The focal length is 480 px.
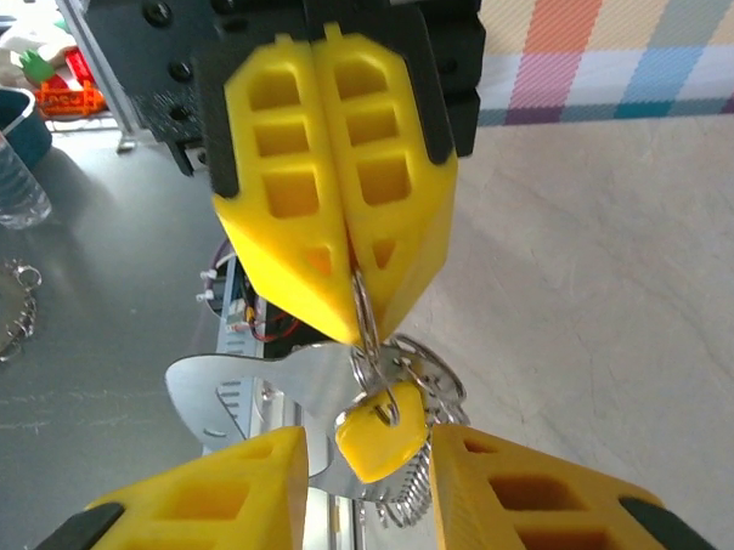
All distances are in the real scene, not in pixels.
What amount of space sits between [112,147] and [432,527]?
62.9cm

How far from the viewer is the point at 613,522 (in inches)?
2.32

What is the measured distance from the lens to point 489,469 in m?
0.072

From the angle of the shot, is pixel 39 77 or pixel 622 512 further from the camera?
pixel 39 77

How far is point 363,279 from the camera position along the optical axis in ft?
0.298

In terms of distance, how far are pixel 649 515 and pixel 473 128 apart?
125mm

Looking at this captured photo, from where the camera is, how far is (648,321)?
49.2 cm

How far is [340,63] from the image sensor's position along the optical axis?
0.101 meters

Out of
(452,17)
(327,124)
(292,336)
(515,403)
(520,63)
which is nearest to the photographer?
(327,124)

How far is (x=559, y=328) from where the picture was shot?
1.603 feet

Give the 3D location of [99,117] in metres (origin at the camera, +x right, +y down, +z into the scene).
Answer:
(-0.405, -0.239, 0.708)

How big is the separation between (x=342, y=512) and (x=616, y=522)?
1.217ft

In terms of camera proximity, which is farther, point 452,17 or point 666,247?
point 666,247

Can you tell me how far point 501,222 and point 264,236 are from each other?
20.43 inches

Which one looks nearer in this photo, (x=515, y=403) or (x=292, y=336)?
(x=515, y=403)

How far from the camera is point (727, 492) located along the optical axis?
0.396 m

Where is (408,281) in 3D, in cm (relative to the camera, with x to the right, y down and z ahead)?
(0.8, 0.1, 9.5)

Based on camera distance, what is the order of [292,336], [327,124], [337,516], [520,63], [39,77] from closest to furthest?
[327,124], [337,516], [292,336], [520,63], [39,77]

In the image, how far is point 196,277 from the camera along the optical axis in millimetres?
530

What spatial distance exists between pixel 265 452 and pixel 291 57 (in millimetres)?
78

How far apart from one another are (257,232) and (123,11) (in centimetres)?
6.4

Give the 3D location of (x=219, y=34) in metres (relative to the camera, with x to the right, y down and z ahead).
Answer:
(-0.034, -0.055, 0.108)

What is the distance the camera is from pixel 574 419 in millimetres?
433
